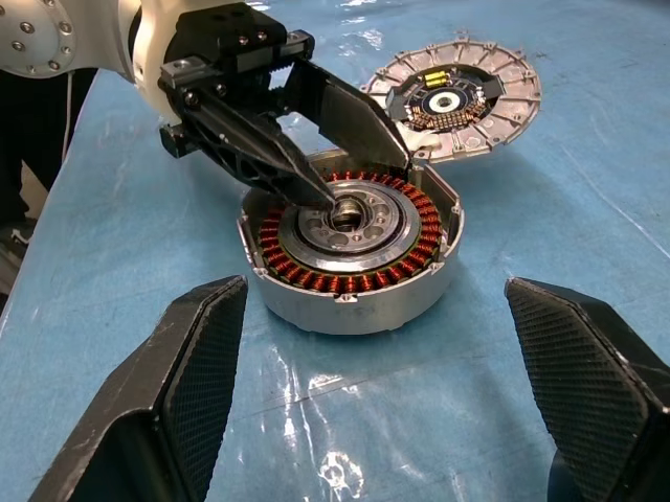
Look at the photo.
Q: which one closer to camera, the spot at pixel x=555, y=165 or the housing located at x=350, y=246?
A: the housing located at x=350, y=246
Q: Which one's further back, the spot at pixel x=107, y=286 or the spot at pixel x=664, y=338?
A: the spot at pixel x=107, y=286
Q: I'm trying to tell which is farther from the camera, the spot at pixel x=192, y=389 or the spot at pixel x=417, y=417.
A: the spot at pixel x=417, y=417
